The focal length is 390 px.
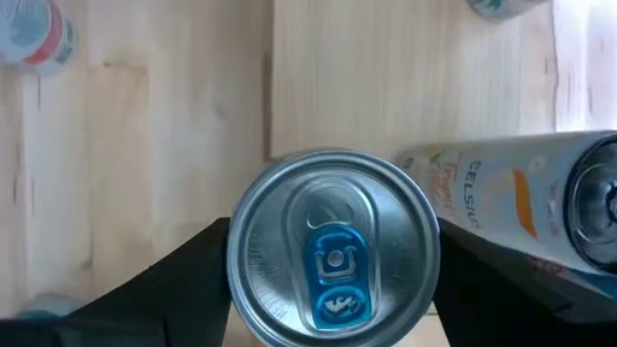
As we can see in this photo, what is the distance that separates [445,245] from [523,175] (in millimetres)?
90

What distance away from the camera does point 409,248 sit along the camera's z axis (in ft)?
0.313

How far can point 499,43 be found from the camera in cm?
30.7

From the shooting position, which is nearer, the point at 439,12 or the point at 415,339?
the point at 439,12

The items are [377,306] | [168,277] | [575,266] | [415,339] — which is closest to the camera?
[168,277]

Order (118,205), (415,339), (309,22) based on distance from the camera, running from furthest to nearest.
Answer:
(415,339) > (118,205) > (309,22)

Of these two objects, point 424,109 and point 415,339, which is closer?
point 424,109

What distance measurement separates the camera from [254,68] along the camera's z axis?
1.034 ft

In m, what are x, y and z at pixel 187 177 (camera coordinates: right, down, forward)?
(-0.096, 0.003, 0.308)

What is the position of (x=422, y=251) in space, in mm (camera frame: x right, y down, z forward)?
(28, 19, 96)

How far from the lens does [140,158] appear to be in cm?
30.0

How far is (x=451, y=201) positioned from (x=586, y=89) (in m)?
0.263

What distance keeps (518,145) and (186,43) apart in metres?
0.245

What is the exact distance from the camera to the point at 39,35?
9.26 inches

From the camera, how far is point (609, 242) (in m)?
0.147

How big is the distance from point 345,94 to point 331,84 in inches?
0.47

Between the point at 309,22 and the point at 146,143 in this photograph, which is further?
the point at 146,143

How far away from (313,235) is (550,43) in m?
0.374

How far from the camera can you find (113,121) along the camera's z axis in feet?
0.971

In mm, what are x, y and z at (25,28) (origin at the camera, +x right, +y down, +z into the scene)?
(-162, -83, 220)

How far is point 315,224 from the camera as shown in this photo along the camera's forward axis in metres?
0.094

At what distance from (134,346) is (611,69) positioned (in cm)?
46.8

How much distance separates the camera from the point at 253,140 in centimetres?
31.7
